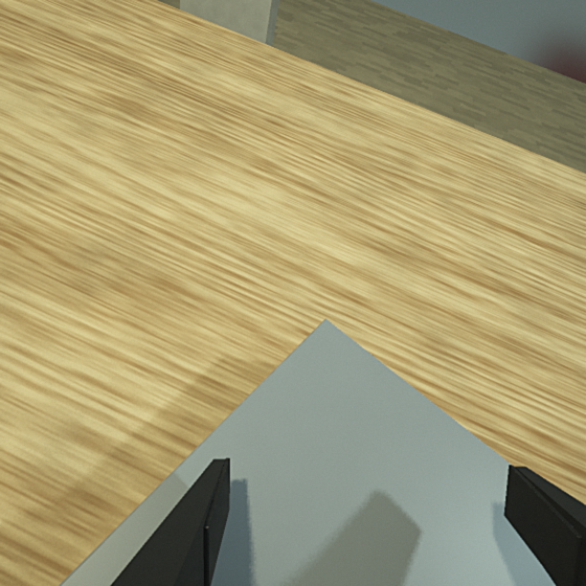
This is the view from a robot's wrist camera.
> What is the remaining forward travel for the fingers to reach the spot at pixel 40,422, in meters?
The spot at pixel 40,422 is 0.057 meters ahead.
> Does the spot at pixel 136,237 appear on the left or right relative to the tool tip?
Left, I think.
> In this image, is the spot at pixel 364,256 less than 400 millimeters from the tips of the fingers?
Yes.
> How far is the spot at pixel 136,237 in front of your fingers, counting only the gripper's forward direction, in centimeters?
14.7 centimeters from the fingertips.
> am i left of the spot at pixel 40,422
No.
